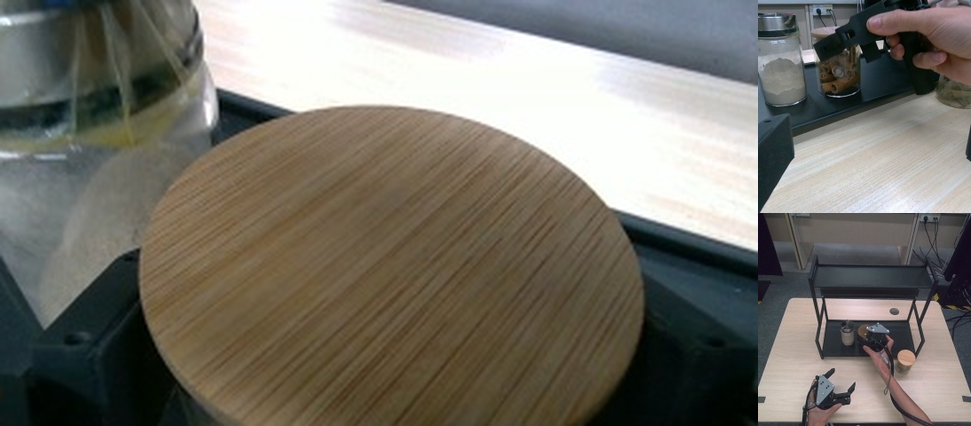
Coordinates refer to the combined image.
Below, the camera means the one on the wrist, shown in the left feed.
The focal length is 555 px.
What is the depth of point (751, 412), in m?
0.070
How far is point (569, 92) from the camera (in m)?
0.341
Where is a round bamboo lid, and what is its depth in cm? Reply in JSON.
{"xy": [393, 282], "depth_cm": 7.2}
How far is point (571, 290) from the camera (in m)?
0.072
